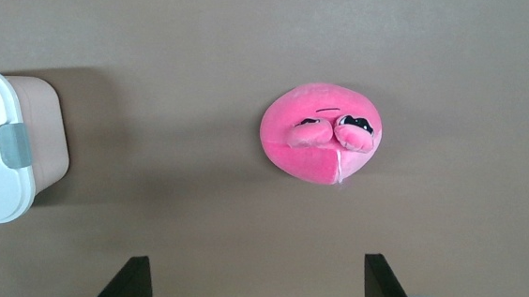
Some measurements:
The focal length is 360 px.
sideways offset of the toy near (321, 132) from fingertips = right 6.1 cm
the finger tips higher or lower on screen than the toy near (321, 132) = lower
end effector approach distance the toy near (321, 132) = 29.0 cm
